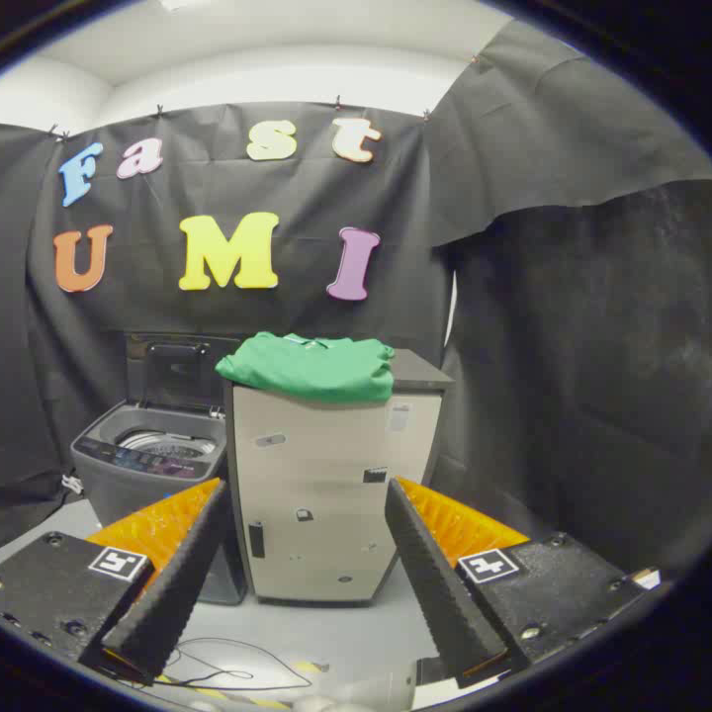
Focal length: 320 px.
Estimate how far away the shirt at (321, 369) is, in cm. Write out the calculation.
True size ≈ 29.0 cm
Opposite edges: (217, 364), (393, 374)
Size in pixels = √((393 - 217)² + (374 - 364)²) = 176 px
Distance from the camera = focal length × true size / size in pixels = 320 × 29.0 / 176 = 52.7 cm
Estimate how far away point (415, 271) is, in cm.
103.4
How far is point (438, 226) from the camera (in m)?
0.931
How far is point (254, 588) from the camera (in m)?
0.645
